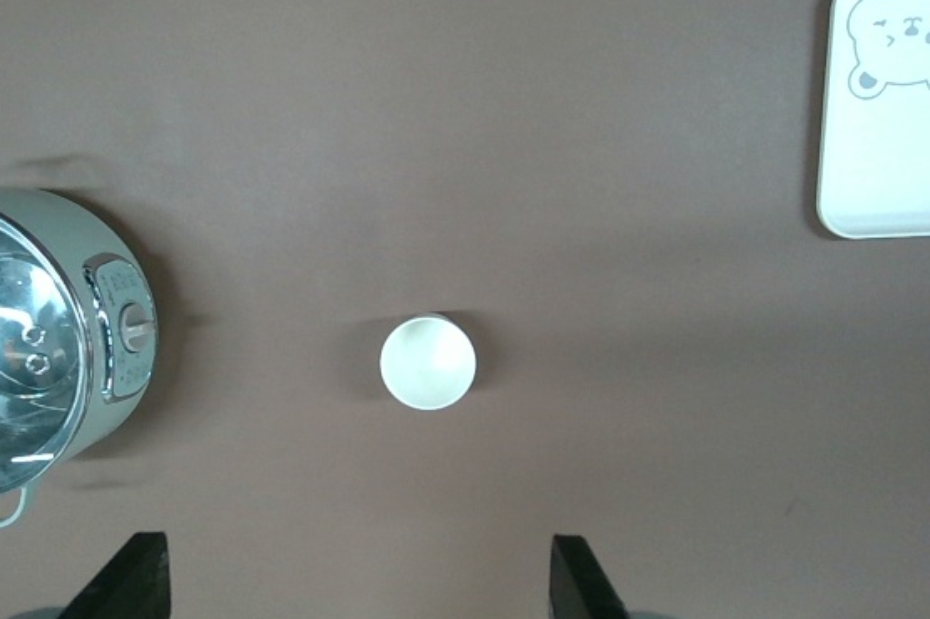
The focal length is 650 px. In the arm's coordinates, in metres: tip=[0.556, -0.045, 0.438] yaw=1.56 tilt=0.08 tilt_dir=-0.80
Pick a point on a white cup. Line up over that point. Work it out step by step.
White cup: pixel (425, 358)
Spot straight below the gripper: (416, 328)
Gap right in the image ≈ 0.008 m
Gap up in the image ≈ -0.026 m
Image right, in the arm's axes = (cos(yaw), sin(yaw)) = (cos(1.56), sin(1.56)) = (0.011, 1.000)
Image up, in the arm's axes = (-sin(yaw), cos(yaw)) = (-1.000, 0.011)
Move = gap right * image right + gap up * image up = 0.008 * (0.011, 1.000) + (-0.026) * (-1.000, 0.011) = (0.026, 0.008) m
Target = tip + move = (0.556, -0.045) + (0.026, 0.008) = (0.582, -0.037) m
Length of the move = sqrt(0.026^2 + 0.008^2) = 0.027 m
Lined up to begin with (within 0.02 m)? 0.027 >= 0.02, so no
